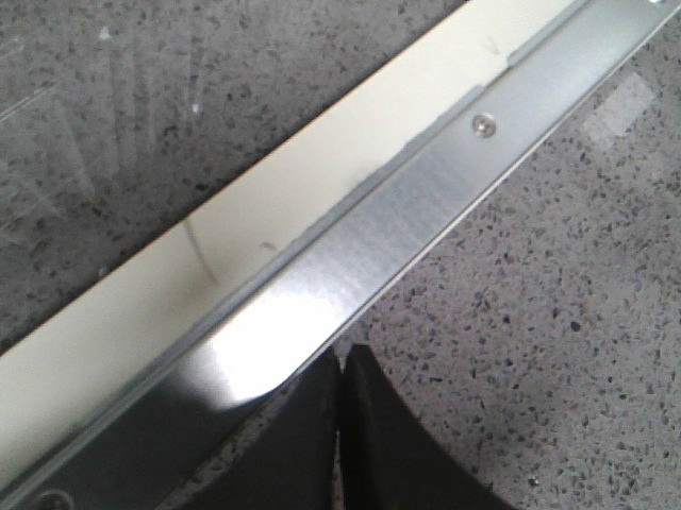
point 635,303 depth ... 170mm
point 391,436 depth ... 77mm
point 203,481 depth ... 126mm
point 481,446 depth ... 149mm
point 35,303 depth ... 129mm
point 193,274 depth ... 123mm
